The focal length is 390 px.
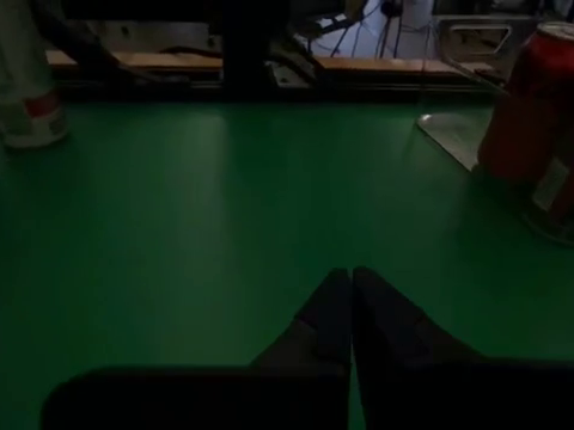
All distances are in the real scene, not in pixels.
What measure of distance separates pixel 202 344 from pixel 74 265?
106 millimetres

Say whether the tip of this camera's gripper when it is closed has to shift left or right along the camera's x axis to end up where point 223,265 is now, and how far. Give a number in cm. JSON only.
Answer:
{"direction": "left", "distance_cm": 5.6}

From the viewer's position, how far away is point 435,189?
34.0 cm

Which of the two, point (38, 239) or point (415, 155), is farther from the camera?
point (415, 155)

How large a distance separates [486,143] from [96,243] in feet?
1.077

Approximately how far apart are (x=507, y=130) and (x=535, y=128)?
0.023 m

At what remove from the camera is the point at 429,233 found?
292 mm

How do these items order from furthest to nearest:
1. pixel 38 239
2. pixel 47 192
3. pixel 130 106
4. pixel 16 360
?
pixel 130 106
pixel 47 192
pixel 38 239
pixel 16 360

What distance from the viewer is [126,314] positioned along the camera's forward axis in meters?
0.224

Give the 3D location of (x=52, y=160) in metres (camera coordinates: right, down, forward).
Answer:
(-0.206, -0.048, 0.347)

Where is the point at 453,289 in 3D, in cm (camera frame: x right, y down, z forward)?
(10.9, 4.9, 25.0)

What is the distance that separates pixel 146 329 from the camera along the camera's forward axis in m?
0.218

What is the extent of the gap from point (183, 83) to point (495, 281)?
38.2 cm

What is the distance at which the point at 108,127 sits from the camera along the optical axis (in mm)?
402

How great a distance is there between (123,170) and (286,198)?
0.145m

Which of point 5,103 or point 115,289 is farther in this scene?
point 5,103

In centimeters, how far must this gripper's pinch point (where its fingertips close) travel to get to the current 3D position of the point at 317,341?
4.5

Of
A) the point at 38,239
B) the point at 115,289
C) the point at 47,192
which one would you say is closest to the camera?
the point at 115,289

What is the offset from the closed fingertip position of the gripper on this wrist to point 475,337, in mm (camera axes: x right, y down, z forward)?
(95, 52, 112)

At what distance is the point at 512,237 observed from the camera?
294mm

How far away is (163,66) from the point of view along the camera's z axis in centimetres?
50.6

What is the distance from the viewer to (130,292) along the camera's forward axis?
23.7 centimetres

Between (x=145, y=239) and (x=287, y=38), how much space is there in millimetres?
302

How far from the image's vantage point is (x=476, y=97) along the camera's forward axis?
1.660 feet

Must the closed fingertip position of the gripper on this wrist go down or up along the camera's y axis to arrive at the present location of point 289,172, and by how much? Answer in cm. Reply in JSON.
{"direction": "up", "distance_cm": 5.7}

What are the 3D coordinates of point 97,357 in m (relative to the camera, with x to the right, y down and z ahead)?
(-0.098, 0.074, 0.203)

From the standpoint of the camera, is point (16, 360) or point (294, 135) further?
point (294, 135)
